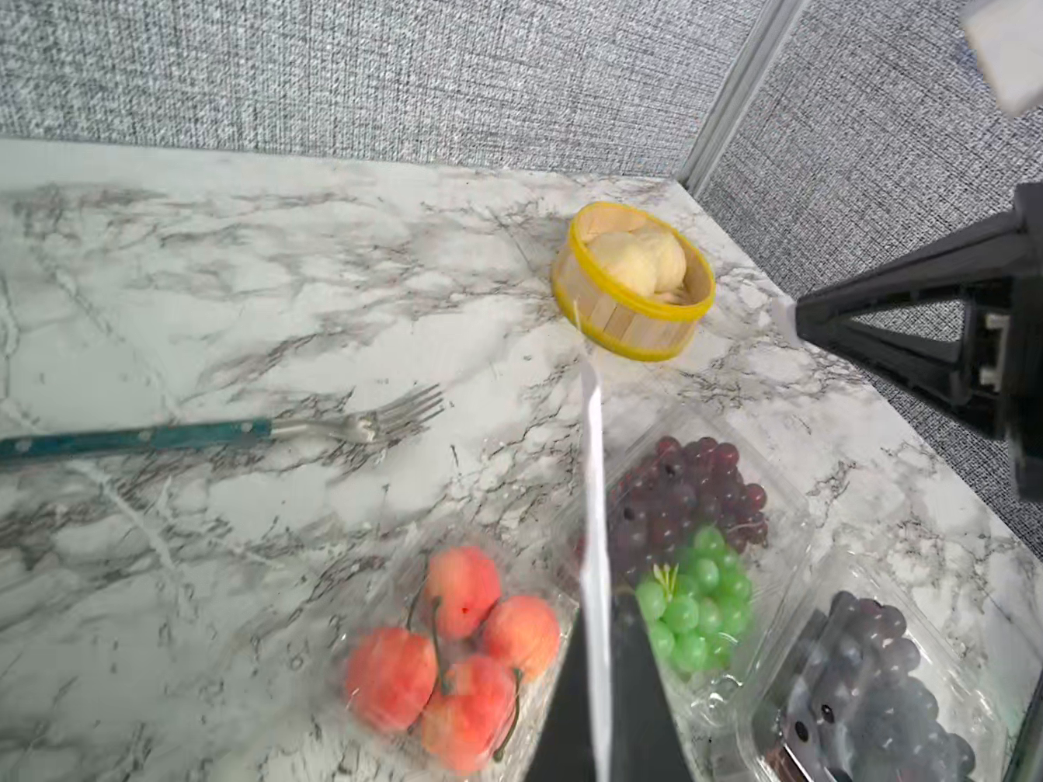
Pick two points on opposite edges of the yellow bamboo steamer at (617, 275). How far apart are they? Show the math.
Real span ≈ 14.1 cm
Endpoints: (563, 247), (700, 319)
Span in the image = sqrt((700 - 563)^2 + (319 - 247)^2) = 155 px
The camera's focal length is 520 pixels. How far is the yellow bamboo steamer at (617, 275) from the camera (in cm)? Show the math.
Distance from the camera = focal length * real span / span in the image = 520 * 14.1 / 155 = 47.3 cm
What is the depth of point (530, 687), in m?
0.07
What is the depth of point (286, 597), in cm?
25.9
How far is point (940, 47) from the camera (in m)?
0.62
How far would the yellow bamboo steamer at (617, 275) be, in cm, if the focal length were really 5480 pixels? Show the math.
Distance from the camera = focal length * real span / span in the image = 5480 * 14.1 / 155 = 498.5 cm
